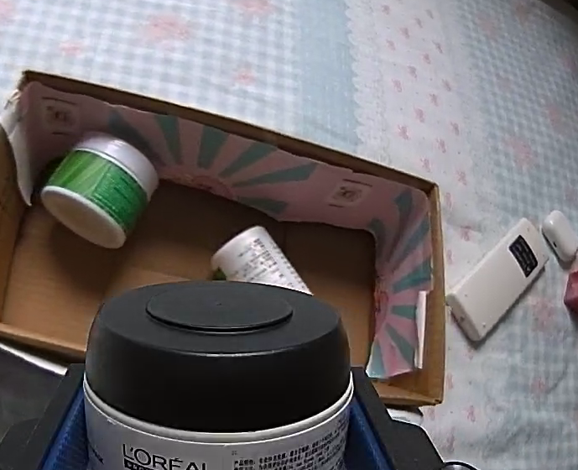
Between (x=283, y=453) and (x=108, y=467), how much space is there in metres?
0.04

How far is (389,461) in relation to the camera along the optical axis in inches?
3.31

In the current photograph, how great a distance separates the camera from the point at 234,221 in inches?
14.96

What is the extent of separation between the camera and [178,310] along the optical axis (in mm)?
105

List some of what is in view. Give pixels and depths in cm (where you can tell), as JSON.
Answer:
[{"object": "white remote", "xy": [500, 291]}, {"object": "green-labelled jar", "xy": [97, 190]}, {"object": "black lid", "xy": [215, 404], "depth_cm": 8.5}, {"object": "white earbud case", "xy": [560, 237]}, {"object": "white bottle", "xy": [261, 258], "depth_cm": 33.6}]

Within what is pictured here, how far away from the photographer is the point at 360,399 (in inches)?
4.29

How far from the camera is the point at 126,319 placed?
3.90 inches

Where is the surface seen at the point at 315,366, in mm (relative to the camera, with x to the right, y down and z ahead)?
(5, 25, 96)

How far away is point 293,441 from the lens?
8.9cm

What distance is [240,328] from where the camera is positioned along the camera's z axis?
9.8 centimetres

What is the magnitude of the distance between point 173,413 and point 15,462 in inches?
1.18

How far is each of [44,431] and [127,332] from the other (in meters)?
0.03

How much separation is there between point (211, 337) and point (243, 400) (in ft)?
0.05

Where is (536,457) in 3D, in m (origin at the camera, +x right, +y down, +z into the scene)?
(0.272, 0.225, 0.467)

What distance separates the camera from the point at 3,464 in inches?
2.85
